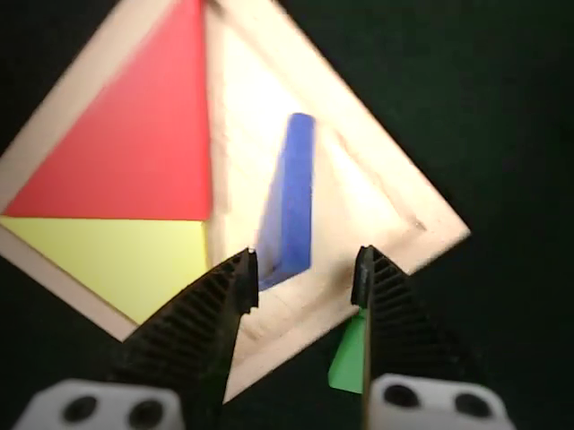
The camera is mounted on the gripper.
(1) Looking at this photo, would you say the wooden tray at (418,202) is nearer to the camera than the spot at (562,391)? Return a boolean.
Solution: true
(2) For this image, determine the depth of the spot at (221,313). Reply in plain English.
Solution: 3.9 inches from the camera.
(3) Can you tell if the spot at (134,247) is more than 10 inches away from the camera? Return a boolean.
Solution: false
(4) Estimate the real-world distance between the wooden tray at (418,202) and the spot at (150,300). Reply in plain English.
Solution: Straight line: 4.0 inches.
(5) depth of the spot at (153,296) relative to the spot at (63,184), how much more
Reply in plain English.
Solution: About 0.8 inches.
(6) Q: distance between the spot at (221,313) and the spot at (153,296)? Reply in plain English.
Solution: The distance is about 2.4 inches.
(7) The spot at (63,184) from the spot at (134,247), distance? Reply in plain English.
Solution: Close to 1.2 inches.
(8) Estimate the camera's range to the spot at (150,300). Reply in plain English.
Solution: Around 5.9 inches.
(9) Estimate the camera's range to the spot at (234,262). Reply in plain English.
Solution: Around 4.8 inches.
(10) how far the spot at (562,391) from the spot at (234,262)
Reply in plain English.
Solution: They're about 6.4 inches apart.
